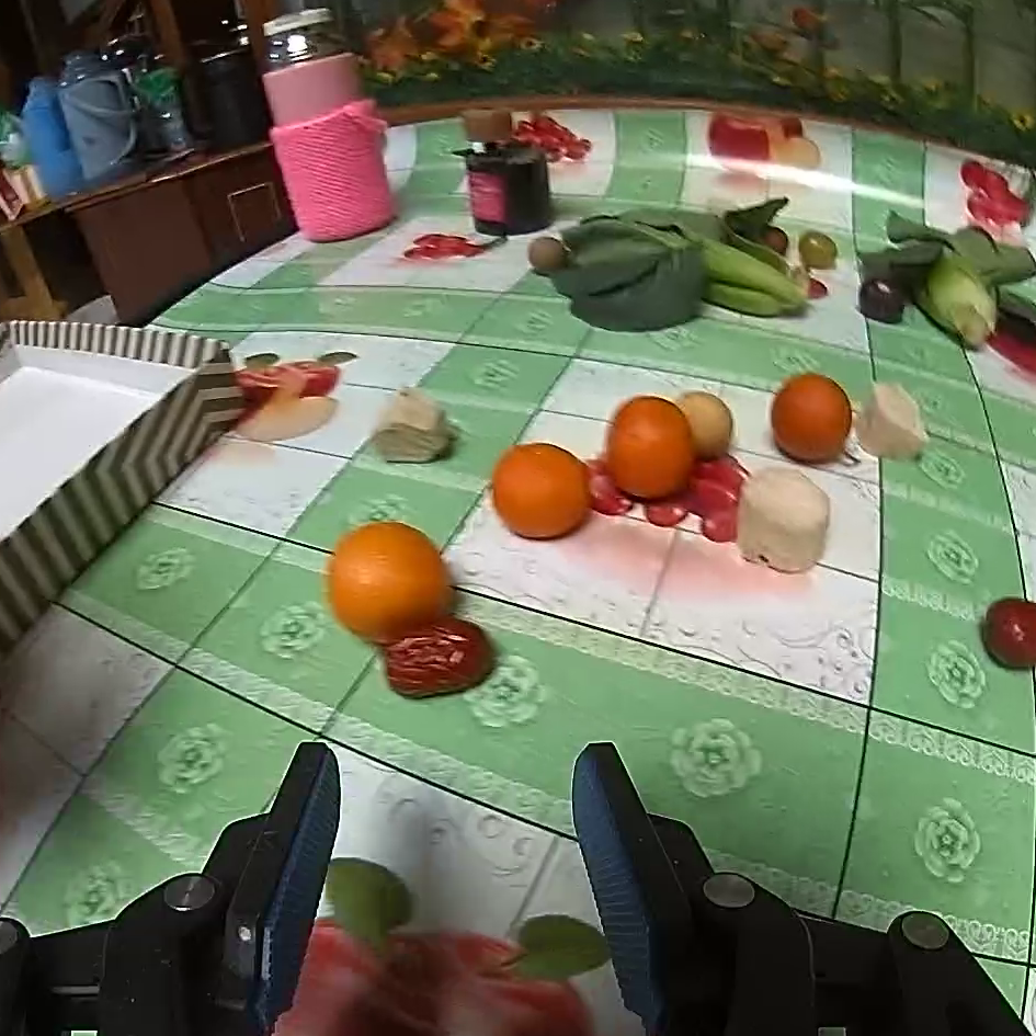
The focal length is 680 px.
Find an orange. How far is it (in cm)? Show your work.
Pixel: (387, 582)
Opposite edges: (330, 605), (439, 553)
Apparent size = sqrt((439 - 330)**2 + (605 - 553)**2) = 121 px
Actual size ~ 3.2 cm
Depth = focal length * actual size / apparent size = 680 * 3.2 / 121 = 18.0 cm
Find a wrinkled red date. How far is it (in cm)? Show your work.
Pixel: (442, 657)
Opposite edges: (388, 681), (488, 639)
Apparent size = sqrt((488 - 388)**2 + (681 - 639)**2) = 108 px
Actual size ~ 2.8 cm
Depth = focal length * actual size / apparent size = 680 * 2.8 / 108 = 17.6 cm
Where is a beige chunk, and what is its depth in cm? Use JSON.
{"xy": [783, 509], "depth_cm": 17.8}
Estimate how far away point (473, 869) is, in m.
0.144
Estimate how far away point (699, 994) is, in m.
0.062
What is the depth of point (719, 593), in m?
0.186
